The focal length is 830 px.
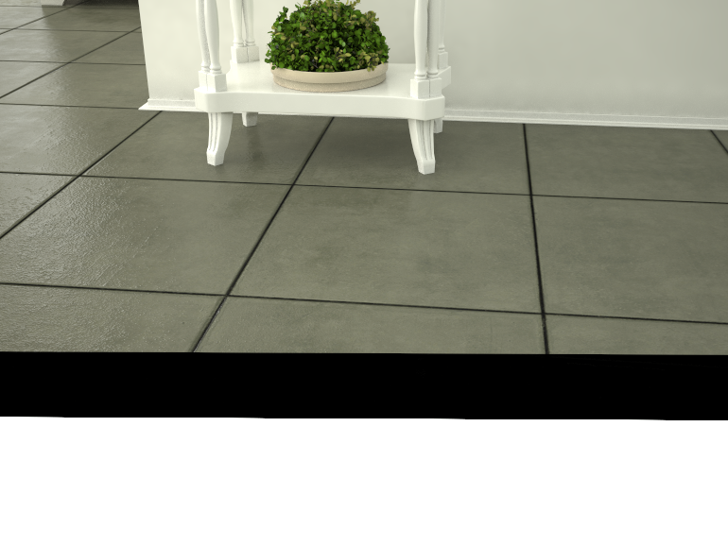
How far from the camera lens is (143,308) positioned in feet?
5.36

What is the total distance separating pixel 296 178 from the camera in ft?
7.30

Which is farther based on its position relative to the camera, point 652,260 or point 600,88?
point 600,88

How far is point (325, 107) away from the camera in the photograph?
2.20 metres

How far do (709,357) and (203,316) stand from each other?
98cm

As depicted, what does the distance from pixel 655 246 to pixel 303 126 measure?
48.1 inches

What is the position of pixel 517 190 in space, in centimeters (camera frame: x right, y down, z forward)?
(40, -21, 213)

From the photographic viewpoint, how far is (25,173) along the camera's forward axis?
2282 millimetres

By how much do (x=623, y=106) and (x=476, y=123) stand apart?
0.47 meters

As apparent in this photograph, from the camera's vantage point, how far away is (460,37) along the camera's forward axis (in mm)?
2552

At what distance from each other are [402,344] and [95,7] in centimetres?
374

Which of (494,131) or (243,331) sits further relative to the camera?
(494,131)

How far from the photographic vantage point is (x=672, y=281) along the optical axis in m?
1.69

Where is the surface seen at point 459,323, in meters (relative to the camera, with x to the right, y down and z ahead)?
(0.18, 0.09, 1.56)

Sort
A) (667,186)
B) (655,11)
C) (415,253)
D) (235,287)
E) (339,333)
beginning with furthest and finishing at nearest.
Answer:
(655,11)
(667,186)
(415,253)
(235,287)
(339,333)

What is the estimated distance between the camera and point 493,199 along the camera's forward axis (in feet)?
6.80

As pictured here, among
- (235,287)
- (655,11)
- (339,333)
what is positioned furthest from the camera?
(655,11)

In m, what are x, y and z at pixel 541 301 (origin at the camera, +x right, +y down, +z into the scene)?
(0.35, 0.06, 1.63)

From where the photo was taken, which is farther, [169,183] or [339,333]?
[169,183]

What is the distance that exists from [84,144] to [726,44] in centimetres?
196

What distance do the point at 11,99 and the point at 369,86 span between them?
142 cm

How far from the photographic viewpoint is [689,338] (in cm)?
150

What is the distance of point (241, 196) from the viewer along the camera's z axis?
212cm
